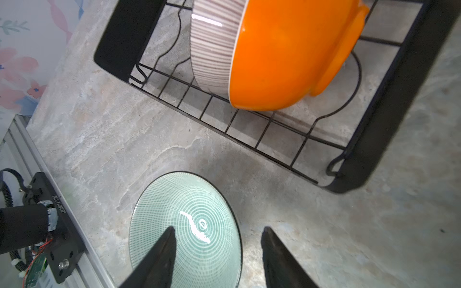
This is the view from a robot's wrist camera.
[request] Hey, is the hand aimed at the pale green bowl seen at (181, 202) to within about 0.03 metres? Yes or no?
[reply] No
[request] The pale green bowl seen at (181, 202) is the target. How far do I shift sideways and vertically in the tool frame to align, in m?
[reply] 0.046 metres to the left; 0.053 metres down
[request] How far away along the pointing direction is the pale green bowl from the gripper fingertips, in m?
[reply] 0.077 metres
